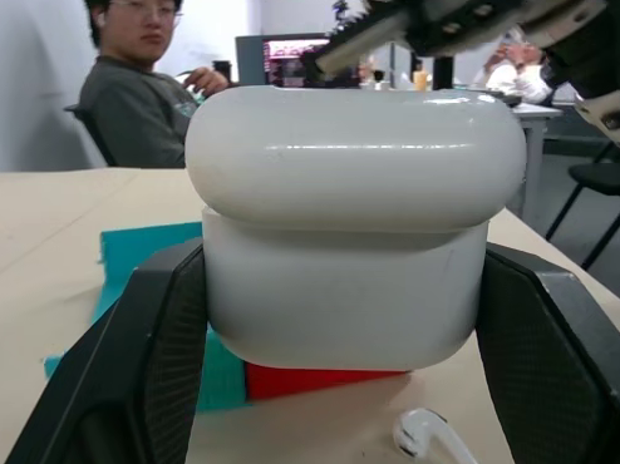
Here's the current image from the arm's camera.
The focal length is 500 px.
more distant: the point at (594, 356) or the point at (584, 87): point at (584, 87)
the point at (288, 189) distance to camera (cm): 7.5
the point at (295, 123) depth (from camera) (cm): 7.6
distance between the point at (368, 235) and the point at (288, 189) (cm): 1.6
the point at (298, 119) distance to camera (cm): 7.7
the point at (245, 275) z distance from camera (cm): 8.4
